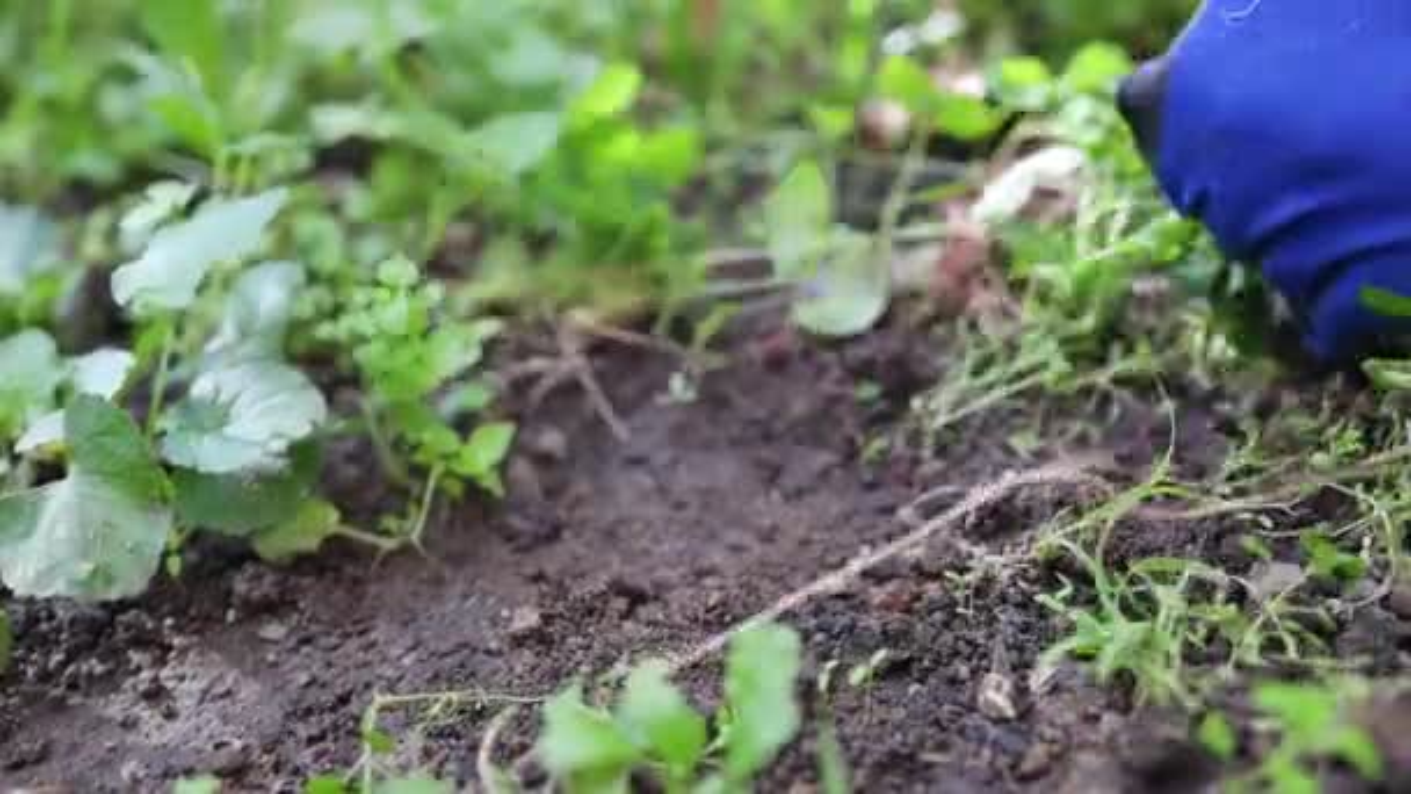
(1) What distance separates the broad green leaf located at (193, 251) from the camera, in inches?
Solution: About 26 inches.
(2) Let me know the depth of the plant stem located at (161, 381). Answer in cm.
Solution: About 68 centimetres.
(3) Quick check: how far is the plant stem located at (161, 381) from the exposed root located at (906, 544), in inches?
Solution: About 8 inches.
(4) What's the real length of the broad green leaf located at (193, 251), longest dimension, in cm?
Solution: About 5 centimetres.
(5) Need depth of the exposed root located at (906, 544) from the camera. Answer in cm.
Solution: About 64 centimetres.
